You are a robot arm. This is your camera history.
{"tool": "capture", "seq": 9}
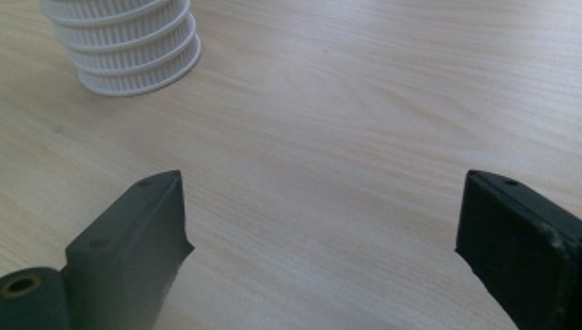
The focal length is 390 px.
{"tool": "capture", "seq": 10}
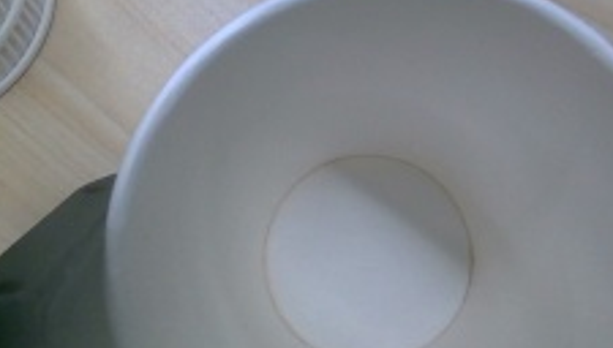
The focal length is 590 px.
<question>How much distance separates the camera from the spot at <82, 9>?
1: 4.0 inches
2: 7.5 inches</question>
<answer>2</answer>
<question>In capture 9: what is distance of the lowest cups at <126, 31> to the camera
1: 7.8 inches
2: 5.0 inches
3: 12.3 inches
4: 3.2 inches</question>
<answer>1</answer>
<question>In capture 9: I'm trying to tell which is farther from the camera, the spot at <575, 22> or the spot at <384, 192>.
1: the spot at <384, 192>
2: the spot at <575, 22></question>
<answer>2</answer>
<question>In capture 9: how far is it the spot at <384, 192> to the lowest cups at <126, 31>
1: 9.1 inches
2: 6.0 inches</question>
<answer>2</answer>
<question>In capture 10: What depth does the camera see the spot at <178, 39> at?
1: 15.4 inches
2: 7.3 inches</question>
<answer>2</answer>
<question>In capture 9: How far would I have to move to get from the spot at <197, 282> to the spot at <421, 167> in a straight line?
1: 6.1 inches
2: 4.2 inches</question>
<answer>2</answer>
